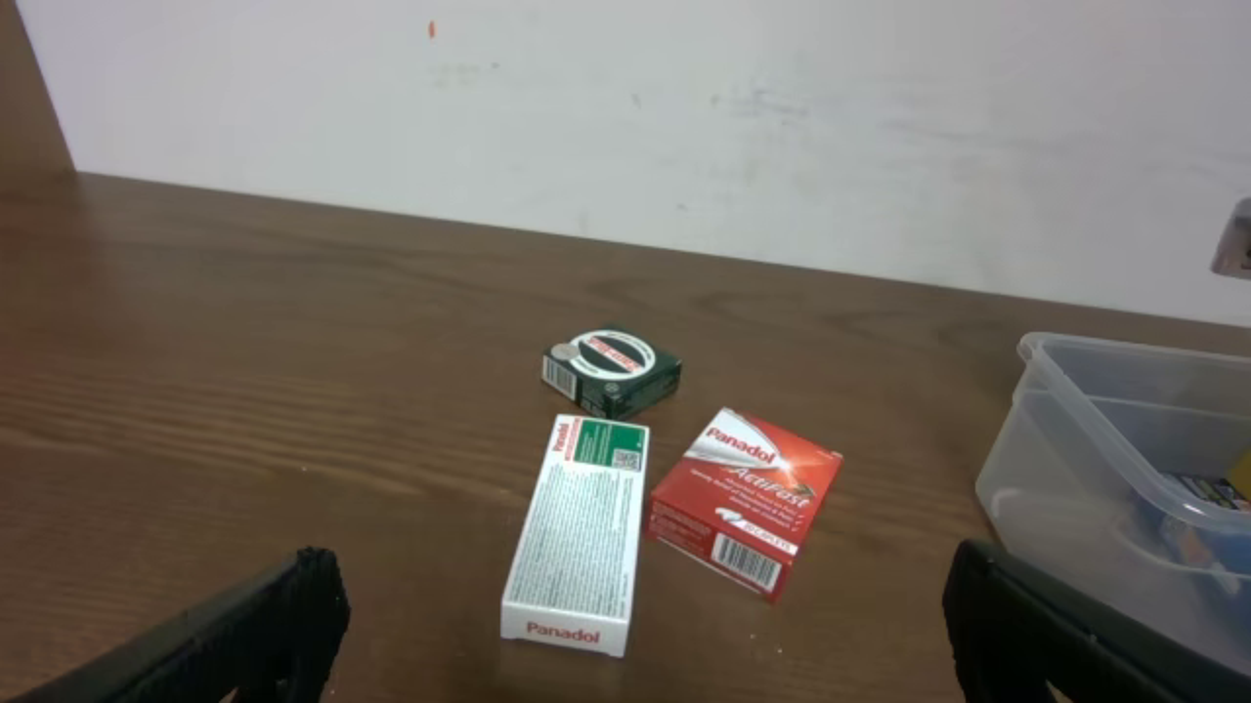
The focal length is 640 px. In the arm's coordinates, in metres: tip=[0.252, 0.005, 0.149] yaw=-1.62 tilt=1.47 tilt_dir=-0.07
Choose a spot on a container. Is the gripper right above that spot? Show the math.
Container: pixel (1130, 413)
Where the gripper would land: below the picture
Offset right in the picture: about 0.284 m
Offset up in the picture: about 0.206 m
Picture right, in the arm's axes = (cos(yaw), sin(yaw)) = (cos(-1.62), sin(-1.62)) = (-0.049, -0.999)
Picture up, in the arm's axes = (-sin(yaw), cos(yaw)) = (0.999, -0.049)
Move = offset right * picture right + offset up * picture up = 0.284 * (-0.049, -0.999) + 0.206 * (0.999, -0.049) = (0.192, -0.294) m
New position = tip + move = (0.252, 0.005) + (0.192, -0.294) = (0.444, -0.289) m
Distance to move = sqrt(0.192^2 + (-0.294)^2) = 0.351 m
Lined up (within 0.02 m)? 0.351 >= 0.02, so no
